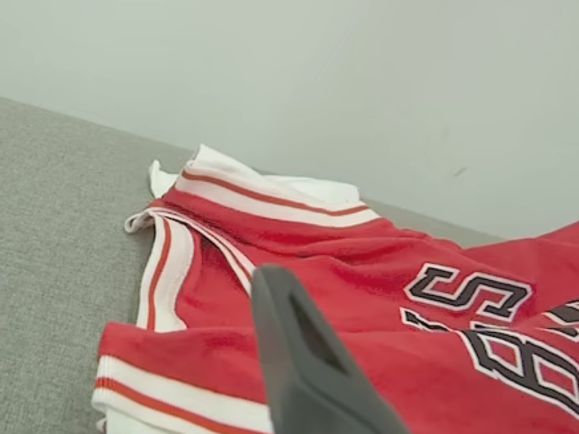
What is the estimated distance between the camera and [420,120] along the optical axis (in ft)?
2.132

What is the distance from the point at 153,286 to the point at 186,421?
0.091 metres

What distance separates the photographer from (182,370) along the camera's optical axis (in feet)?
0.646

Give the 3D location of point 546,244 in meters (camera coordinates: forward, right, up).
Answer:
(0.424, 0.143, -0.016)

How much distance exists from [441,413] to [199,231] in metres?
0.135

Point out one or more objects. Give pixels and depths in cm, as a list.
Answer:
- garment [460,389]: 25.7 cm

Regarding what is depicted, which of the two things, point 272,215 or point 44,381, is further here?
point 272,215

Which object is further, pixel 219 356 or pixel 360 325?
pixel 360 325

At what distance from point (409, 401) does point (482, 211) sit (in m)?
0.476

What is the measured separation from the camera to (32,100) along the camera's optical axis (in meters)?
0.588

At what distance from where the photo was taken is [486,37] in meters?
0.626

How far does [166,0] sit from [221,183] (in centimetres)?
31.0

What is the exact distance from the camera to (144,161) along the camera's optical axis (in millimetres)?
418

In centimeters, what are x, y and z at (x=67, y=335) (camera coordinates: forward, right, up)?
(24.3, -8.6, -4.7)

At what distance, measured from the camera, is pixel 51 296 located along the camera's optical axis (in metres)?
0.258

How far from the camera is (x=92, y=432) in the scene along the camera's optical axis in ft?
0.696

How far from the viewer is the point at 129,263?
0.298 meters

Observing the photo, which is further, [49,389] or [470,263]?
[470,263]
